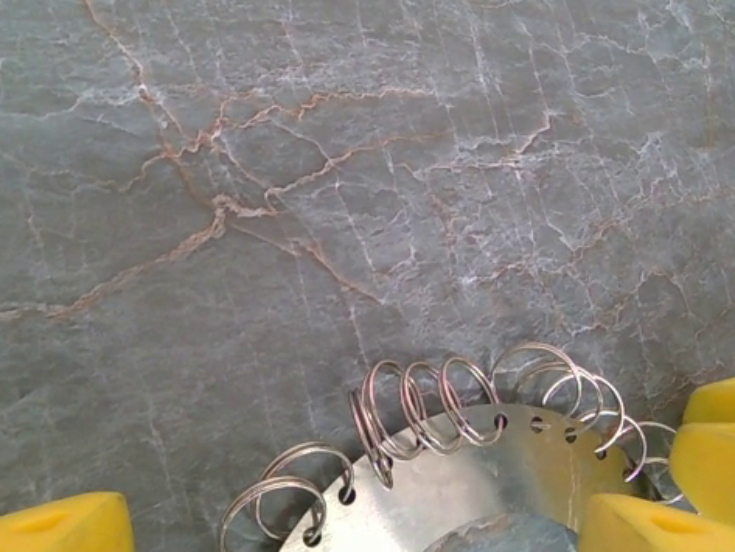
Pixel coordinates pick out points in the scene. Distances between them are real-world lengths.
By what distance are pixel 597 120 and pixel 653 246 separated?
45 mm

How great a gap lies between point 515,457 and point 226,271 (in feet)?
0.293

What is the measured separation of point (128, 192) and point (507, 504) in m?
0.120

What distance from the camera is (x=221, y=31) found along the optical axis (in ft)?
0.461

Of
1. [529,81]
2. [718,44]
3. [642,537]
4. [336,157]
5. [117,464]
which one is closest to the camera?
[642,537]

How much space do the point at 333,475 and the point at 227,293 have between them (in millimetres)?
48

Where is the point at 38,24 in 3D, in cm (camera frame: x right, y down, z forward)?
(-6.6, -5.1, 12.2)

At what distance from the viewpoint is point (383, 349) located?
0.148m

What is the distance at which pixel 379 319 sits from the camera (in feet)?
0.489

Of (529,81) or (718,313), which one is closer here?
(529,81)

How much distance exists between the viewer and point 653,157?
0.208m

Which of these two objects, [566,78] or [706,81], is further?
[706,81]

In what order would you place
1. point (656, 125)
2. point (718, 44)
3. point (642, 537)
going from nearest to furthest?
point (642, 537) → point (656, 125) → point (718, 44)

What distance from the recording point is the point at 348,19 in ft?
0.518

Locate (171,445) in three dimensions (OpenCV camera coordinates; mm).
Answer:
(-40, 34, 122)

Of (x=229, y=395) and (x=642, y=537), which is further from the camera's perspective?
(x=229, y=395)

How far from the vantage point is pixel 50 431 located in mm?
112

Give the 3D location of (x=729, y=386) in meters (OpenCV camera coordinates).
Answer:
(0.108, 0.033, 0.185)

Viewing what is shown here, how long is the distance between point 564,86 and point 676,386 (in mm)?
102

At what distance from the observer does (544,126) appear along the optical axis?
18.6 cm

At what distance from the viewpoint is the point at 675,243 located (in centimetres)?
20.7

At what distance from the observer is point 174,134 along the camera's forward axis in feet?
0.432
